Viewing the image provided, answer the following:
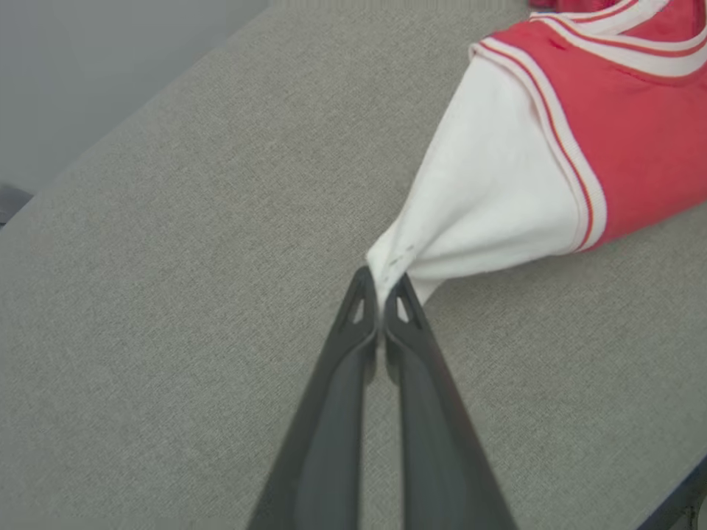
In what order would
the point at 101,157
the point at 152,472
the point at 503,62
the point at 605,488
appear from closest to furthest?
the point at 503,62 → the point at 605,488 → the point at 152,472 → the point at 101,157

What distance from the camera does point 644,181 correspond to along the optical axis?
17.2 cm

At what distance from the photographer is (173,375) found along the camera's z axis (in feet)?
0.79

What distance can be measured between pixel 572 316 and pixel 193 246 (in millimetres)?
255

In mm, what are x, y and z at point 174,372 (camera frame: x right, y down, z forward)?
(-118, 71, 240)

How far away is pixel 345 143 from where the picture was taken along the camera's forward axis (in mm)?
256

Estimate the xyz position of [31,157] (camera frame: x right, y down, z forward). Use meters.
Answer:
(-0.439, -0.147, 0.480)

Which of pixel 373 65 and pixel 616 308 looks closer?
pixel 616 308

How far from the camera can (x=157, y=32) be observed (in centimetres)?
44.4

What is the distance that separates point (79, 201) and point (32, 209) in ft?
0.19

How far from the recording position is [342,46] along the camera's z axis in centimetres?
28.1

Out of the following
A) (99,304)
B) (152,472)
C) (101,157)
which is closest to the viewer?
(152,472)

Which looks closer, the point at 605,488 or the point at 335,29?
the point at 605,488

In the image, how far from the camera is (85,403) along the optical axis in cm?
24.9

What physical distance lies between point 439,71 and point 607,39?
0.11m

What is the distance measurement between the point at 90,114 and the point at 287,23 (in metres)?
0.35

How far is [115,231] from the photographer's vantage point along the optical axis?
275mm

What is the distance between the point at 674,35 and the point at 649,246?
122mm

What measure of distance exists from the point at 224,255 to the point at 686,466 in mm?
307

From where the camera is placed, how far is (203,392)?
23.4 cm

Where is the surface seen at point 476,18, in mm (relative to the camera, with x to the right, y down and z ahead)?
(95, -192, 265)

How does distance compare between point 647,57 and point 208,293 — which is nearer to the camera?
point 647,57

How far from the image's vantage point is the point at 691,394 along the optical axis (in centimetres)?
19.4
